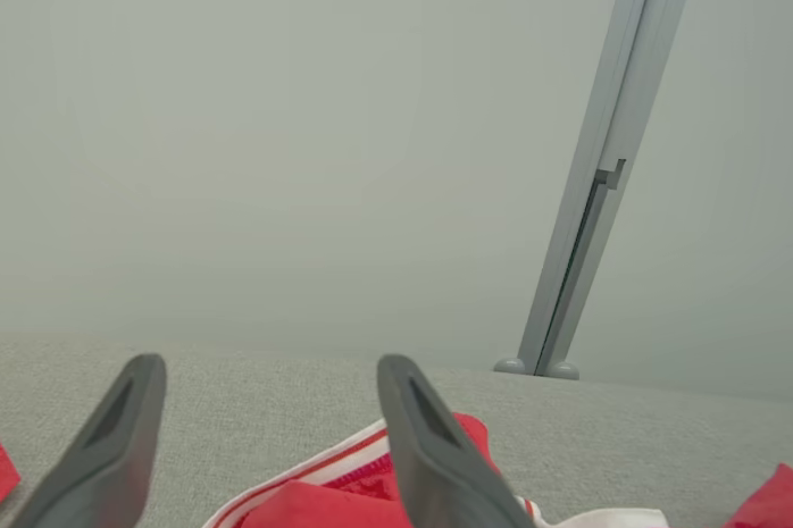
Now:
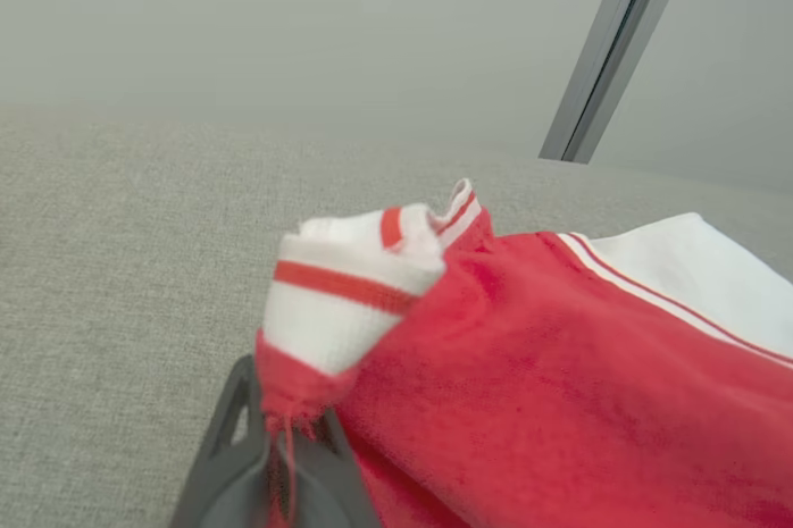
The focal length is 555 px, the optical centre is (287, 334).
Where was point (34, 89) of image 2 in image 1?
[67, 299]
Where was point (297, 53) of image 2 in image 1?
[294, 271]
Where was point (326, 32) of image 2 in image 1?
[319, 255]
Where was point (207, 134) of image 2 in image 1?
[209, 367]
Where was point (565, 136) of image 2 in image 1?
[537, 334]
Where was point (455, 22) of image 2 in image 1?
[428, 246]
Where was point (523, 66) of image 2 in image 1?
[491, 278]
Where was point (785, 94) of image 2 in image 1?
[733, 294]
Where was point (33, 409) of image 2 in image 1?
out of view
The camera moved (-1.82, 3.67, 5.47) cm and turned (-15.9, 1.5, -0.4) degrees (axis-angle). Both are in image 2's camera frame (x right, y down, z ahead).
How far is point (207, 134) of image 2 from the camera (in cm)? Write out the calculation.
Match in image 1: (209, 367)
Lens distortion: small
Without the rotation = (209, 367) rotated by (15.9, -1.5, 0.4) degrees = (192, 210)
Shift in y = 210 - 134 = 76 px
Pixels from centre = 210 - 334 = -124 px
Depth = (focal length × move down - pixels from centre × move ahead) / shift = (555 × 3.67 - (-124) × 5.47) / 76 = (2036.85 - (-678.28)) / 76 = 2715.13 / 76 = 35.7 cm
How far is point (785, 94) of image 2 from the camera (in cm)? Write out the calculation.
Match in image 1: (733, 294)
Lens distortion: too large to triangulate
Depth ≈ 58.3 cm
